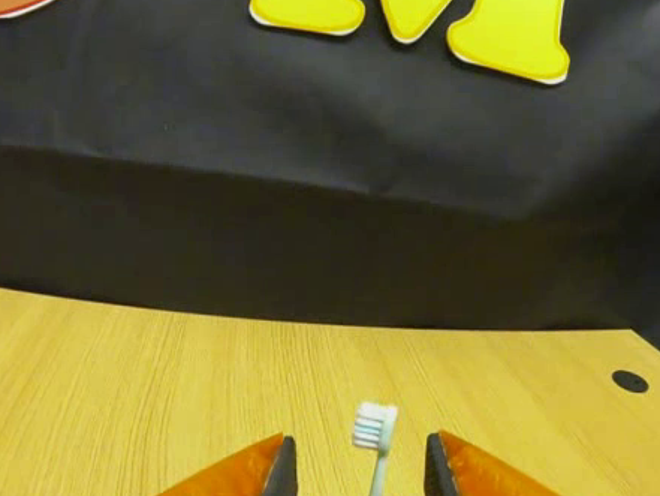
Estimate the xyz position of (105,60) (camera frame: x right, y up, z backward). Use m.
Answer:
(-0.216, 0.199, -0.387)

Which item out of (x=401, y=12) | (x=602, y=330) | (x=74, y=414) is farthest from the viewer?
(x=602, y=330)

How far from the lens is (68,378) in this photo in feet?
1.112

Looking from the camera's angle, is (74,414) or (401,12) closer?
(74,414)

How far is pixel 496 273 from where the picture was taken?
511 mm

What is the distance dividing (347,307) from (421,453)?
21.1cm

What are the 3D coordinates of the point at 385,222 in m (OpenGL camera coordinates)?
(0.055, 0.029, -0.472)

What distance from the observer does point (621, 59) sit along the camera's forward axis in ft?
1.435

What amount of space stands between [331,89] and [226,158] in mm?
121

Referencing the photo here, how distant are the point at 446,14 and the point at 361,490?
47.2 cm

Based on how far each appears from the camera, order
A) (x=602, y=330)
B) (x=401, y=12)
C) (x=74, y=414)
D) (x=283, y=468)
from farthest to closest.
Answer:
(x=602, y=330) → (x=401, y=12) → (x=74, y=414) → (x=283, y=468)

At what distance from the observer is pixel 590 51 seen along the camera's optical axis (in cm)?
43.1

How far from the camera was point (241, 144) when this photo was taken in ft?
1.411

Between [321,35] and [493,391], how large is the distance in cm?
41.3

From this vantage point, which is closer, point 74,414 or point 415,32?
point 74,414

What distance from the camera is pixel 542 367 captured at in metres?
0.465

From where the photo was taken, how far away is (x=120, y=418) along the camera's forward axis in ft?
1.026

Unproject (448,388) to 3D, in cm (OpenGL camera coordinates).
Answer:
(10.8, -14.8, -41.5)

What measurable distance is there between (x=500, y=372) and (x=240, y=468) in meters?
0.393

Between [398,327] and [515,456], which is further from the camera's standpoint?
[398,327]

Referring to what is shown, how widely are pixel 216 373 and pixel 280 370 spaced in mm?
58

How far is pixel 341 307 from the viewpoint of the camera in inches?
19.87

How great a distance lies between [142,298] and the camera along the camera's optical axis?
18.73 inches
